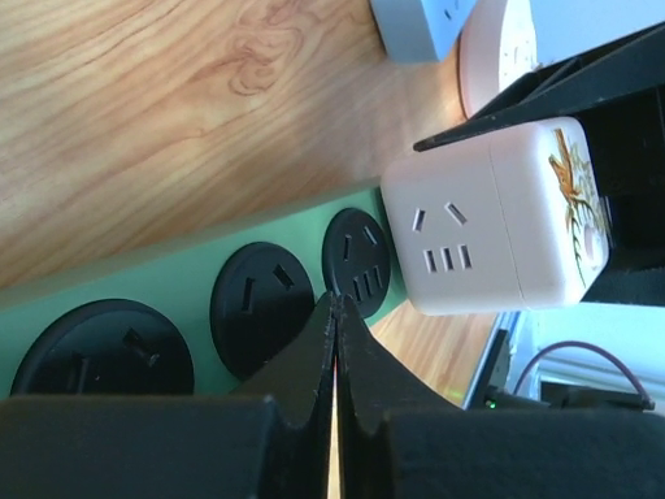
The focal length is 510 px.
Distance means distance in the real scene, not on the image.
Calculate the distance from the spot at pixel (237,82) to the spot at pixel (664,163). roughly 16.0 centimeters
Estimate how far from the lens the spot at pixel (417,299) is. Depth: 18.0 centimeters.
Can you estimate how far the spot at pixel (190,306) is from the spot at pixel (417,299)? Around 9.0 centimeters, point to point.
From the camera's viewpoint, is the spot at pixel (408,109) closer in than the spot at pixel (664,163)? No
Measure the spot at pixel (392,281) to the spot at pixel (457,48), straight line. Close to 22.7 centimeters.
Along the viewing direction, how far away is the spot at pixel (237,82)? Depth: 16.6 centimeters.
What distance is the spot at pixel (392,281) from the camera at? It's about 18.2 centimeters away.
